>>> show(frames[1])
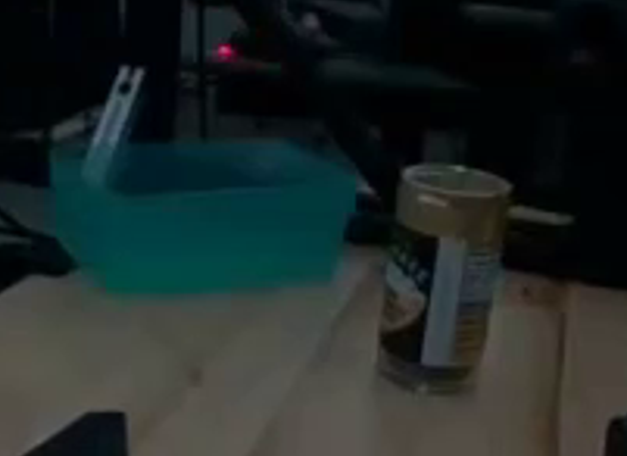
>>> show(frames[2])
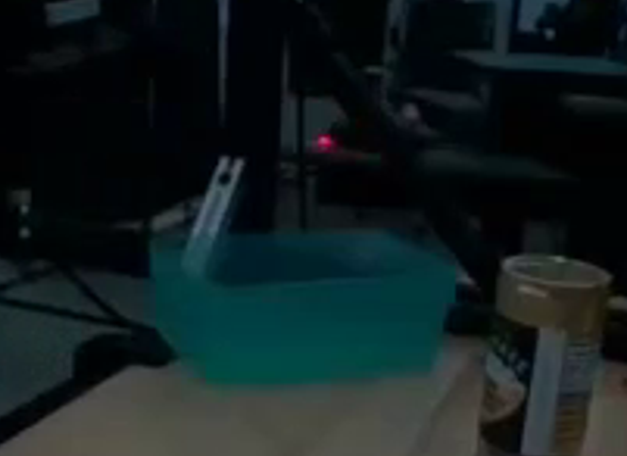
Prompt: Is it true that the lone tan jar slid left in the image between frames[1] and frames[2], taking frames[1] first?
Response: No

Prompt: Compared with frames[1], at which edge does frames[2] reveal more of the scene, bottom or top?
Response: Top

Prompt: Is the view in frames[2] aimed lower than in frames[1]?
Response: No

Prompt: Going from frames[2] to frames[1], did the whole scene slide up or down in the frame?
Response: Up

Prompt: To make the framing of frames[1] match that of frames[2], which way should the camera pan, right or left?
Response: Left

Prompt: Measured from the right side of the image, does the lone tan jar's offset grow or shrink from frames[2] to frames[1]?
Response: Grow

